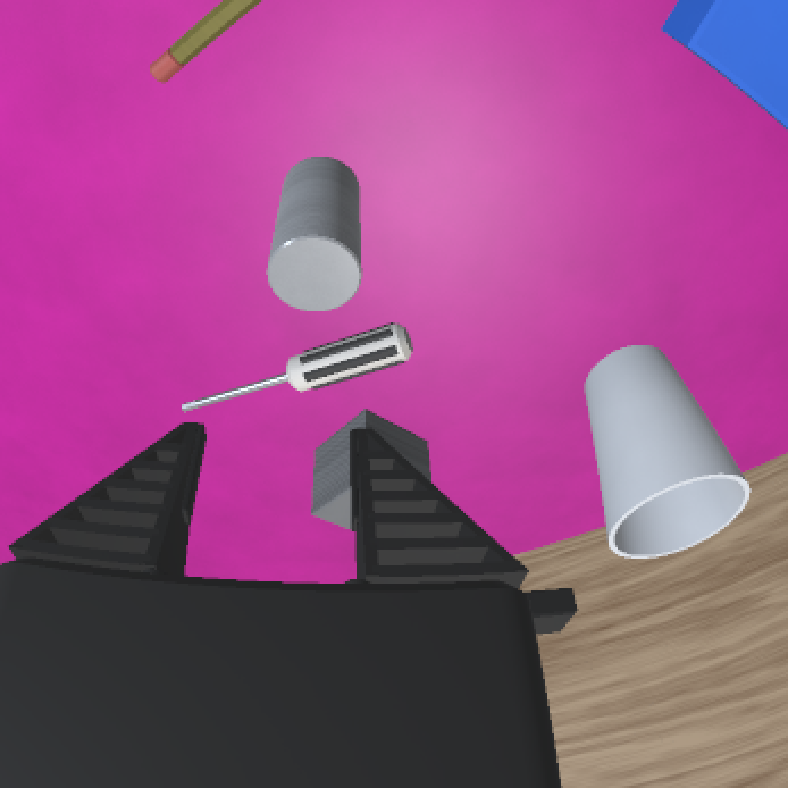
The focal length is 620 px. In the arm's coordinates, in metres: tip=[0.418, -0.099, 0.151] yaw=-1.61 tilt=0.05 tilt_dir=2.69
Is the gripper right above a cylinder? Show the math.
Cylinder: at (316, 237)
Going straight down, the gripper lands at: (297, 257)
Gap right in the image ≈ 0.007 m
Gap up in the image ≈ 0.007 m
Image right, in the arm's axes = (cos(yaw), sin(yaw)) = (cos(-1.61), sin(-1.61)) = (-0.039, -0.999)
Image up, in the arm's axes = (-sin(yaw), cos(yaw)) = (0.999, -0.039)
Move = gap right × image right + gap up × image up = 0.007 × (-0.039, -0.999) + 0.007 × (0.999, -0.039) = (0.007, -0.007) m
Target = tip + move = (0.418, -0.099) + (0.007, -0.007) = (0.425, -0.106) m
Length of the move = √(0.007² + (-0.007)²) = 0.010 m
Lined up (within 0.02 m)? 0.010 < 0.02, so yes
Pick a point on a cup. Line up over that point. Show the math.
Cup: at (657, 457)
Going straight down, the gripper lands at: (297, 257)
Gap right in the image ≈ 0.163 m
Gap up in the image ≈ -0.087 m
Image right, in the arm's axes = (cos(yaw), sin(yaw)) = (cos(-1.61), sin(-1.61)) = (-0.039, -0.999)
Image up, in the arm's axes = (-sin(yaw), cos(yaw)) = (0.999, -0.039)
Move = gap right × image right + gap up × image up = 0.163 × (-0.039, -0.999) + (-0.087) × (0.999, -0.039) = (-0.093, -0.159) m
Target = tip + move = (0.418, -0.099) + (-0.093, -0.159) = (0.325, -0.258) m
Length of the move = √((-0.093)² + (-0.159)²) = 0.184 m
Lined up before moving (within 0.02 m)? 0.184 ≥ 0.02, so no
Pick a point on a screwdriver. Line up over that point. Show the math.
Screwdriver: at (332, 362)
Going straight down, the gripper lands at: (297, 257)
Gap right in the image ≈ 0.014 m
Gap up in the image ≈ -0.093 m
Image right, in the arm's axes = (cos(yaw), sin(yaw)) = (cos(-1.61), sin(-1.61)) = (-0.039, -0.999)
Image up, in the arm's axes = (-sin(yaw), cos(yaw)) = (0.999, -0.039)
Move = gap right × image right + gap up × image up = 0.014 × (-0.039, -0.999) + (-0.093) × (0.999, -0.039) = (-0.093, -0.010) m
Target = tip + move = (0.418, -0.099) + (-0.093, -0.010) = (0.325, -0.109) m
Length of the move = √((-0.093)² + (-0.010)²) = 0.094 m
Lined up before moving (within 0.02 m)? 0.094 ≥ 0.02, so no
